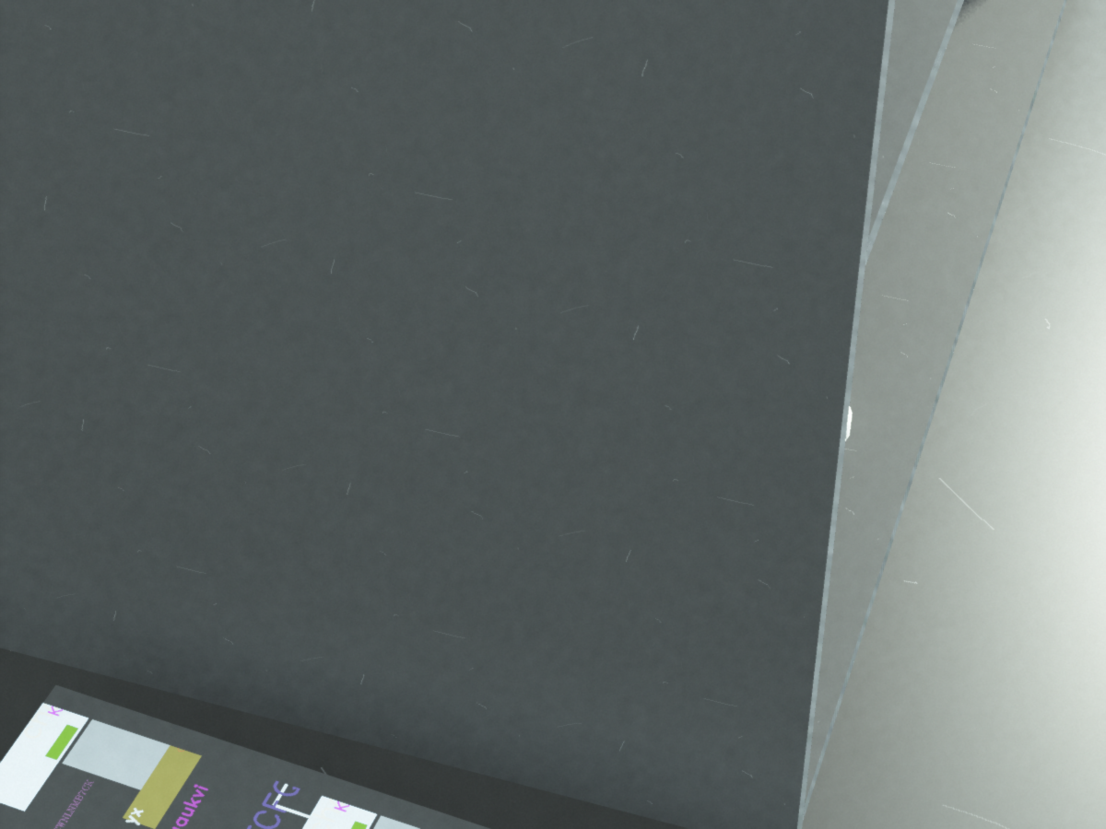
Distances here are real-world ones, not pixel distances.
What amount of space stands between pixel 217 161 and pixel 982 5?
0.380 metres

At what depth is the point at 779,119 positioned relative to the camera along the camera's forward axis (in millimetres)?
450

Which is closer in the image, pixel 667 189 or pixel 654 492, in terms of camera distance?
pixel 667 189

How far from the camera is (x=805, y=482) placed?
19.94 inches

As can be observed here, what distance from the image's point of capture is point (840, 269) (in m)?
0.468

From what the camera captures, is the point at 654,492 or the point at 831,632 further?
the point at 831,632

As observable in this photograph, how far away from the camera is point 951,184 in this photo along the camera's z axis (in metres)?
0.750

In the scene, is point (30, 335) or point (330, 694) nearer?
point (30, 335)

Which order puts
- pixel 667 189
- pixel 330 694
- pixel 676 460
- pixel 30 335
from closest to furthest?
pixel 667 189 → pixel 676 460 → pixel 30 335 → pixel 330 694

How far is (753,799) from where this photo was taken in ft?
1.895

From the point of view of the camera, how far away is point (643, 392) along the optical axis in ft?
1.654

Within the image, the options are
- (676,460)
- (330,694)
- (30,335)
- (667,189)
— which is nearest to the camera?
(667,189)

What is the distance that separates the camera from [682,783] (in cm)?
58.2

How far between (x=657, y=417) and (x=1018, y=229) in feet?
0.881

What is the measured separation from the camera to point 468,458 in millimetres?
532

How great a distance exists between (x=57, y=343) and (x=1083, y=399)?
0.936ft

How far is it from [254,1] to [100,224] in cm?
7.3

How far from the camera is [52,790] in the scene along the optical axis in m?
0.565

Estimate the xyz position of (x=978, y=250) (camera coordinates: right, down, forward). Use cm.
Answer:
(11.9, -4.6, 72.9)

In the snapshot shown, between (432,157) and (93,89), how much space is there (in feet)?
0.225

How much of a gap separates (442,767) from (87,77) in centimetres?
19.2

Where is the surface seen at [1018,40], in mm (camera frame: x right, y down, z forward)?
(143, -115, 801)

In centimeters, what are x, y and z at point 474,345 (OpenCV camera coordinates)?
(-1.5, -1.3, 51.0)
